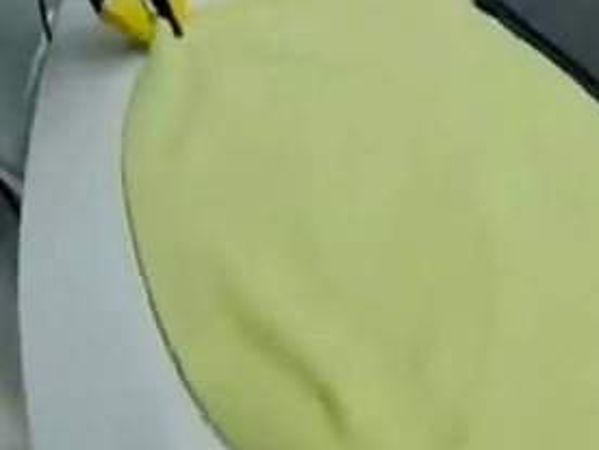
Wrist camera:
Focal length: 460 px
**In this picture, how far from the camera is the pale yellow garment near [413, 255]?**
15.5 centimetres

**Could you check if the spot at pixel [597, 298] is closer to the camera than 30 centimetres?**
yes

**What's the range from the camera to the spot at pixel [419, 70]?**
22.4 centimetres

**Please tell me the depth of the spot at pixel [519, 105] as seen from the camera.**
20.5 centimetres

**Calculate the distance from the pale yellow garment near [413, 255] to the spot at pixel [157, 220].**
9.8 centimetres

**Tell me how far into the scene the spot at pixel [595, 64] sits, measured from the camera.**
22.7 centimetres

